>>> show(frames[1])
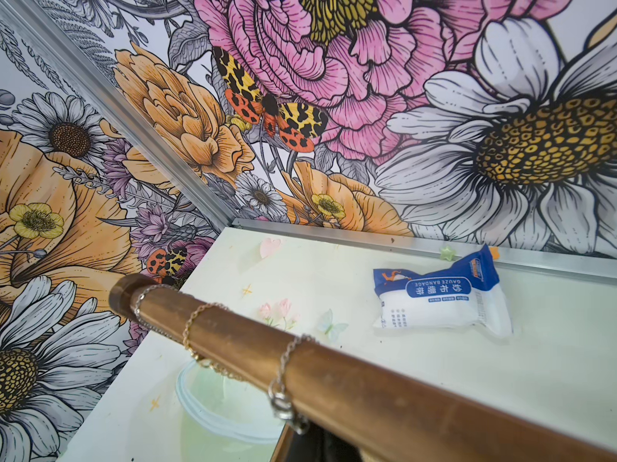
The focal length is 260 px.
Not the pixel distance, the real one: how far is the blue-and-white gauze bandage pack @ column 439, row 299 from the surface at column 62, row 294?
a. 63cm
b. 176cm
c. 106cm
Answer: a. 63cm
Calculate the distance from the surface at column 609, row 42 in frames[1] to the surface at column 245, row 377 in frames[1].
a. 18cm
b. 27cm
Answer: b. 27cm
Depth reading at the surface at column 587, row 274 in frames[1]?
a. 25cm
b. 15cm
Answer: a. 25cm
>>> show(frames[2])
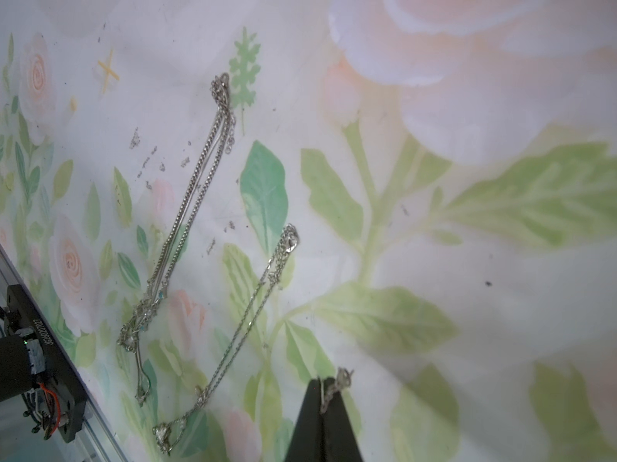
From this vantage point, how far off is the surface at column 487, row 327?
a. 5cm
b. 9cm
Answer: b. 9cm
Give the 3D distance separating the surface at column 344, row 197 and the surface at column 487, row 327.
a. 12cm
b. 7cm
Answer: b. 7cm
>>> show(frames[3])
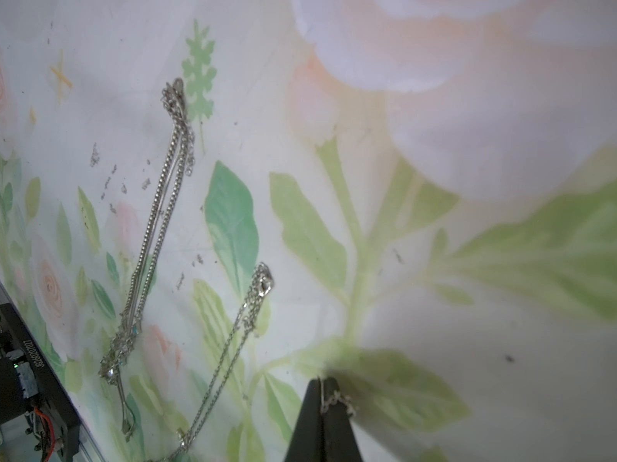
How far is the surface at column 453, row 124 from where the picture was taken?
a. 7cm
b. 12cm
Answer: a. 7cm
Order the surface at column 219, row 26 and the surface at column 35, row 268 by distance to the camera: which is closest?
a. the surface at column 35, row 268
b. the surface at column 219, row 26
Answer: b. the surface at column 219, row 26
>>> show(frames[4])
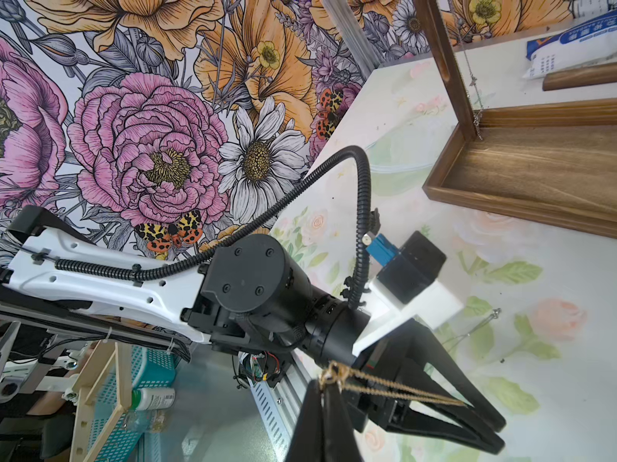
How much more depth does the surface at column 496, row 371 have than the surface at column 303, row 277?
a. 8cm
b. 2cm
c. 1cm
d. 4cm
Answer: a. 8cm
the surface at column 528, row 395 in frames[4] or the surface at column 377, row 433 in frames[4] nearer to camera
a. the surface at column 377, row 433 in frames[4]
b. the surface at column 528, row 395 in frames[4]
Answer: b. the surface at column 528, row 395 in frames[4]
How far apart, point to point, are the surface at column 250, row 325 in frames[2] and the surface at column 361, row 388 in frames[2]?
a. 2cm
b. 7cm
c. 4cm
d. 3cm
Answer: b. 7cm
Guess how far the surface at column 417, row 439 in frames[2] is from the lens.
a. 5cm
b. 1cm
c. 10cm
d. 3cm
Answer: c. 10cm
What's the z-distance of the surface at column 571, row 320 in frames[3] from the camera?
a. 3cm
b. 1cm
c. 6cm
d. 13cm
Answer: c. 6cm
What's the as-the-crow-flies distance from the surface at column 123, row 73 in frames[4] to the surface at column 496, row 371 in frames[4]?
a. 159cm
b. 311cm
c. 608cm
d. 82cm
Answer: d. 82cm
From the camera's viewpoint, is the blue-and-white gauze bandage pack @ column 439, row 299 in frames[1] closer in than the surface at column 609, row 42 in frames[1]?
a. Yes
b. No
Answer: b. No
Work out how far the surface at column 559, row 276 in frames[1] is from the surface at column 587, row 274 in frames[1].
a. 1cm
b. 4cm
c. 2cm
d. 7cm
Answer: c. 2cm
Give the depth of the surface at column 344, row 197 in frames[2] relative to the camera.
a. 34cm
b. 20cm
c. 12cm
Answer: c. 12cm
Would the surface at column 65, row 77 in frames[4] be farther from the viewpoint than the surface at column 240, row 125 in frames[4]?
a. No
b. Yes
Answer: a. No
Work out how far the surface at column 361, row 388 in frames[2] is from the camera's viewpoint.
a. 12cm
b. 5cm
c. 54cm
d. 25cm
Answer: a. 12cm
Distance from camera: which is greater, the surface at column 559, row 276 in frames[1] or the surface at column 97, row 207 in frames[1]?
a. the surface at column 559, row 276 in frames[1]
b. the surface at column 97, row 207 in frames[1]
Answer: b. the surface at column 97, row 207 in frames[1]
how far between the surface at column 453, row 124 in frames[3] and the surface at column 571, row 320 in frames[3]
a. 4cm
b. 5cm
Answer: b. 5cm
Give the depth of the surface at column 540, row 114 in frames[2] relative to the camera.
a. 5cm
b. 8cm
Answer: b. 8cm
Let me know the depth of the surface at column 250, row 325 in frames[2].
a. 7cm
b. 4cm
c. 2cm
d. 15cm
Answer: d. 15cm
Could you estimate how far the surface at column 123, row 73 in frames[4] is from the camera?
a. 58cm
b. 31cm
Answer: a. 58cm
